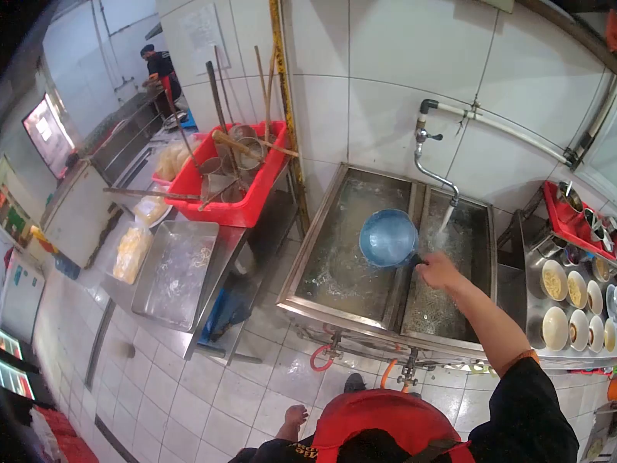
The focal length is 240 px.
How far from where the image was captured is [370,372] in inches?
45.00

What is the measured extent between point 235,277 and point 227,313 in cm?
15.6

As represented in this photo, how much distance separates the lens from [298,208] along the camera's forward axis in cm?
120.2

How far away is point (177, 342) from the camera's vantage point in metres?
0.57

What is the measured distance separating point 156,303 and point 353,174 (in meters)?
0.87

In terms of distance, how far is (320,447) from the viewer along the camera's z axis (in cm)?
20.9

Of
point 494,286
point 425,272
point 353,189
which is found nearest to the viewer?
point 425,272

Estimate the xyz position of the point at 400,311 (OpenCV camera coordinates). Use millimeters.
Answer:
(248, 219, 589)

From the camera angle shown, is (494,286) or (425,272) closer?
(425,272)

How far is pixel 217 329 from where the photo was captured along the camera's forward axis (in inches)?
34.81

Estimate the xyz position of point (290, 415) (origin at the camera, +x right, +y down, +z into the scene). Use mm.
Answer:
(-74, 562, 569)

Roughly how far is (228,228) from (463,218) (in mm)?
869

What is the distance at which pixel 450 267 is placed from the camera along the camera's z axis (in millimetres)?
410

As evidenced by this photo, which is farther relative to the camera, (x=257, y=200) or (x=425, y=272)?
(x=257, y=200)

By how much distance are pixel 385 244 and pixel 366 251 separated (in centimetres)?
6.3

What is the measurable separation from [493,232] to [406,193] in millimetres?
375

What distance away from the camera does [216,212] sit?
67.9 centimetres

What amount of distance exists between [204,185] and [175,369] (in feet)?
4.38

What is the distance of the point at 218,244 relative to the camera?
705mm

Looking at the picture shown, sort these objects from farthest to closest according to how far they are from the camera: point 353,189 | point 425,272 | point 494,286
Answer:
point 353,189 → point 494,286 → point 425,272

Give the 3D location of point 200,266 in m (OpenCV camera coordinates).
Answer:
(-0.354, 0.109, 0.716)

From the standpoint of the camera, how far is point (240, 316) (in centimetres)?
91.6
